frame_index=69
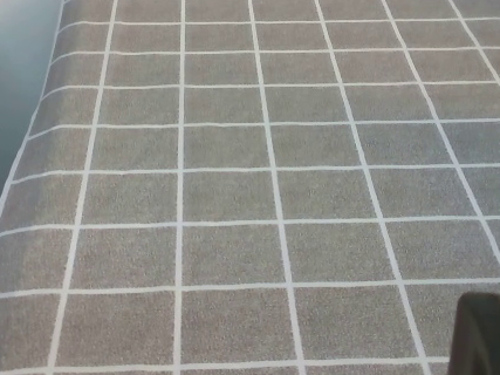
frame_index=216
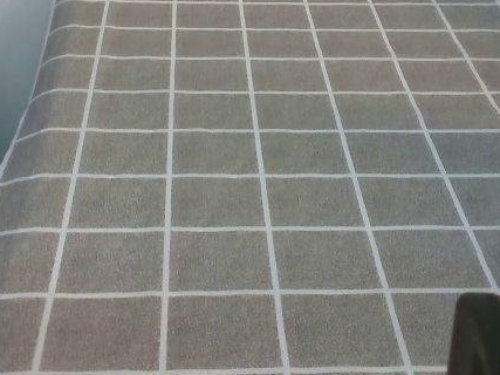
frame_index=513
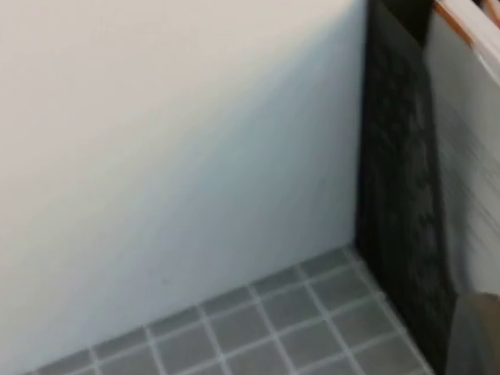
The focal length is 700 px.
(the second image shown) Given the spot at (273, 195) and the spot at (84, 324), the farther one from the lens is the spot at (273, 195).
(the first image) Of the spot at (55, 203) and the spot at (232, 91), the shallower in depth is the spot at (55, 203).
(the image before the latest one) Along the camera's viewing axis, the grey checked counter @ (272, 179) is thirty-nine centimetres out.
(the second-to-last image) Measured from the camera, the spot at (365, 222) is thirty-seven centimetres away.
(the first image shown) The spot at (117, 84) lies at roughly forty-five centimetres from the camera.
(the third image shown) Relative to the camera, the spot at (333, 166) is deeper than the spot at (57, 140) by fifteen centimetres.
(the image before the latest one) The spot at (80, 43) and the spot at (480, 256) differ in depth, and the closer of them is the spot at (480, 256).
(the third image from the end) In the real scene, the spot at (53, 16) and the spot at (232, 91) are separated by twenty-three centimetres, point to point.
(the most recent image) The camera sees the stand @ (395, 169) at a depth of fifty-five centimetres.
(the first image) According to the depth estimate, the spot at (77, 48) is forty-seven centimetres from the camera.
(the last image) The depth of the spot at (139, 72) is forty-seven centimetres.
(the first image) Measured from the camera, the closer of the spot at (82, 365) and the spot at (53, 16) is the spot at (82, 365).
